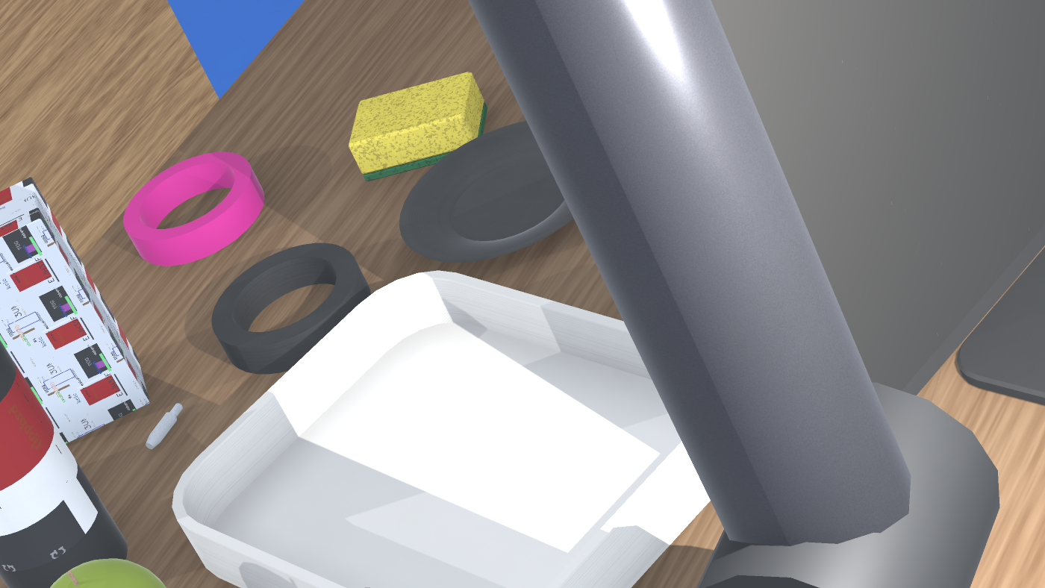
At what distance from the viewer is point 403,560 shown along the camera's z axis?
1.468m

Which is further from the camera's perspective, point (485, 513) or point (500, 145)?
point (500, 145)

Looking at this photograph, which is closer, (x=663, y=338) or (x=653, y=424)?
(x=663, y=338)

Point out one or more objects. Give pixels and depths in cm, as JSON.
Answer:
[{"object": "plug", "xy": [163, 427], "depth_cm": 165.5}, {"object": "tray", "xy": [448, 453], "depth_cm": 153.1}]

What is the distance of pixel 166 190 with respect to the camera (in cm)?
187.6

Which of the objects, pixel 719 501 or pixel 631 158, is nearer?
pixel 631 158

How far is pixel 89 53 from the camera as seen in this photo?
3.389 m

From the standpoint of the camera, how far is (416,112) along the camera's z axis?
1797 millimetres

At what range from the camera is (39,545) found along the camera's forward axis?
59.84 inches

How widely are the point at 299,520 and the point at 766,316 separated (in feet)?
2.009

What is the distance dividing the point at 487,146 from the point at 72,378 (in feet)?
1.084

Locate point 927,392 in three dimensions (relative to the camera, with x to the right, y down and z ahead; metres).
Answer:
(0.227, 0.055, 1.422)

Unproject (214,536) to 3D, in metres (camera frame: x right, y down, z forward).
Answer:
(-0.180, 0.142, 1.486)

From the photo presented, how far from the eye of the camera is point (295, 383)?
5.213 ft

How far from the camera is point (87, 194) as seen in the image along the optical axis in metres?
3.397

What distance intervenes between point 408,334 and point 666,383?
2.116ft

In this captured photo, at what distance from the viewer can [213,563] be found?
151.2 centimetres

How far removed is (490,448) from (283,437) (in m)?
0.149
